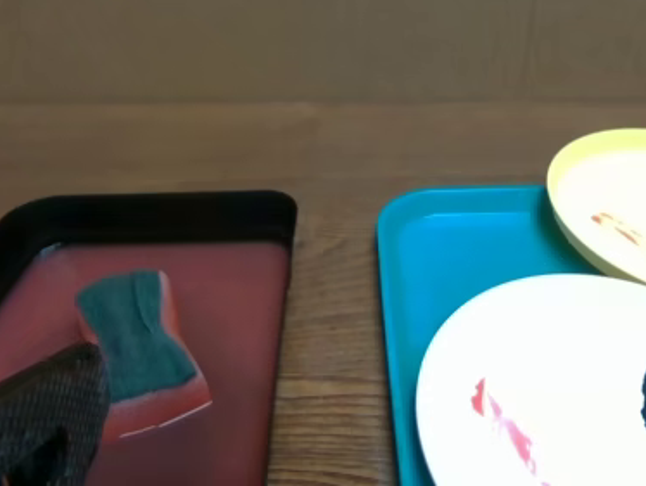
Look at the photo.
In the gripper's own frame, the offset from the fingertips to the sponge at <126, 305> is 13.5 cm to the left, 12.0 cm down and 16.6 cm forward.
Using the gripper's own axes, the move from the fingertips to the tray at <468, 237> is 6.3 cm to the right, 14.2 cm down and 26.8 cm forward.
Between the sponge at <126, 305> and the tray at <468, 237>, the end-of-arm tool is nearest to the sponge.
